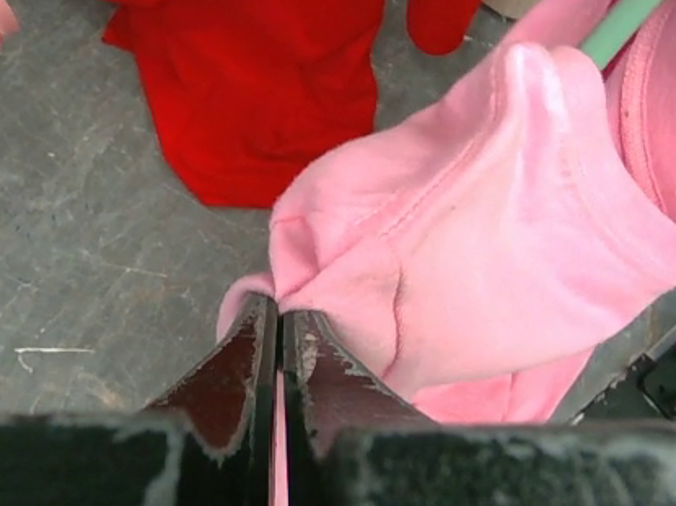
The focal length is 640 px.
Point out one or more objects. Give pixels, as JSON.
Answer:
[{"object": "hanger", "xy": [637, 5]}]

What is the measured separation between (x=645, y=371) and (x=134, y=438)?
23.17 inches

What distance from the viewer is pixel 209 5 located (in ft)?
1.799

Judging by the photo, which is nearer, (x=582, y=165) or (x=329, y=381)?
(x=329, y=381)

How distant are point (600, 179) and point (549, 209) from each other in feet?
0.076

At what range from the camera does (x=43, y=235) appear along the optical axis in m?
0.567

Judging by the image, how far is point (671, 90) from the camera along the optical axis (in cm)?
22.9

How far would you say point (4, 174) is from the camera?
1.909 feet

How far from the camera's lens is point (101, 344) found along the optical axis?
0.541m

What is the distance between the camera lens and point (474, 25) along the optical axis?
64.8cm

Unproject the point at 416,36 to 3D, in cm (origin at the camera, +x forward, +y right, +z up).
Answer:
(52.0, 6.4, 17.9)

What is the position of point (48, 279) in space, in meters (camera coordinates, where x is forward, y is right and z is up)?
(0.555, -0.261, -0.024)

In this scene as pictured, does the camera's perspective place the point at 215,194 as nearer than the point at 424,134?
No

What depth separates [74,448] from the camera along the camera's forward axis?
1.29 inches

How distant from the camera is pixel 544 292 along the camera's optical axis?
0.189 m

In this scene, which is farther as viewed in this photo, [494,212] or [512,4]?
[512,4]

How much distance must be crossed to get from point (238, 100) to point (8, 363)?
12.42 inches

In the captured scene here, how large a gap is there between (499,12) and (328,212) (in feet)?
1.858
